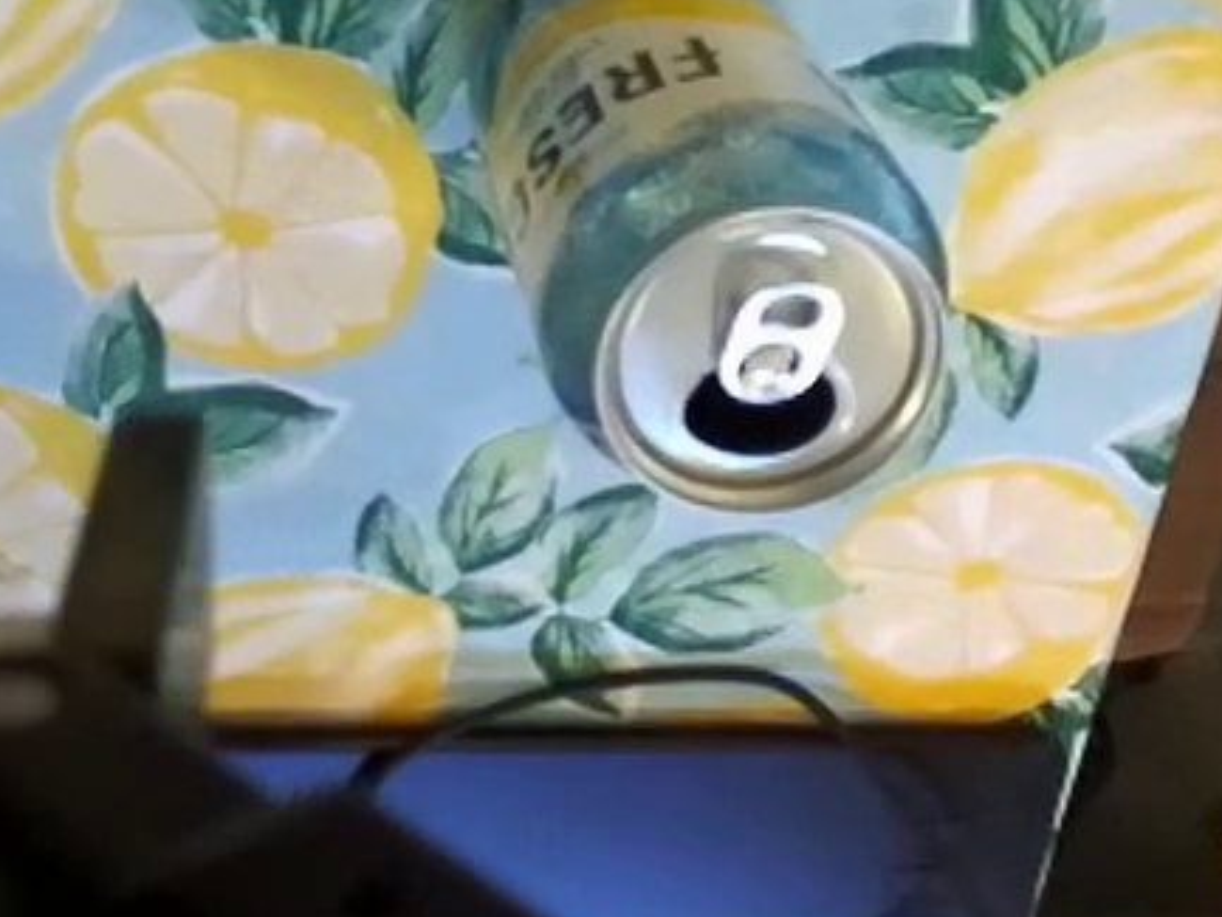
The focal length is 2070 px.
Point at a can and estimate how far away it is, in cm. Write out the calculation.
Location: (715, 221)
Opposite edges: (516, 276), (888, 152)
Size in pixels = sqrt((888 - 516)**2 + (276 - 152)**2) = 392 px
Physical size ~ 6.0 cm
Depth = focal length * physical size / size in pixels = 2070 * 6.0 / 392 = 31.7 cm
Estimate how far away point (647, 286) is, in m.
0.306
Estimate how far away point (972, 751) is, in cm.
49.9
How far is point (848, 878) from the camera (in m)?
0.510
